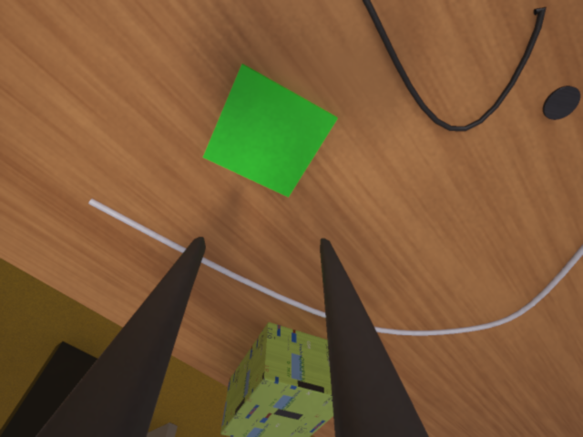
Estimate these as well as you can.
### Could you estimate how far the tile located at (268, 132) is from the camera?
Approx. 19.4 centimetres.

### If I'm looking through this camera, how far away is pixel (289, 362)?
Approx. 27.4 centimetres.

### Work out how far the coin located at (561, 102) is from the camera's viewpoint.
Approx. 18.5 centimetres.

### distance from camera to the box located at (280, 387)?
Approx. 26.0 centimetres.

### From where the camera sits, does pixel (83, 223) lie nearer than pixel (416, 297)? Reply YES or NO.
YES.

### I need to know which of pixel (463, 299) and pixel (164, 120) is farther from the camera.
Pixel (463, 299).

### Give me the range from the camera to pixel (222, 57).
Approx. 17.4 centimetres.

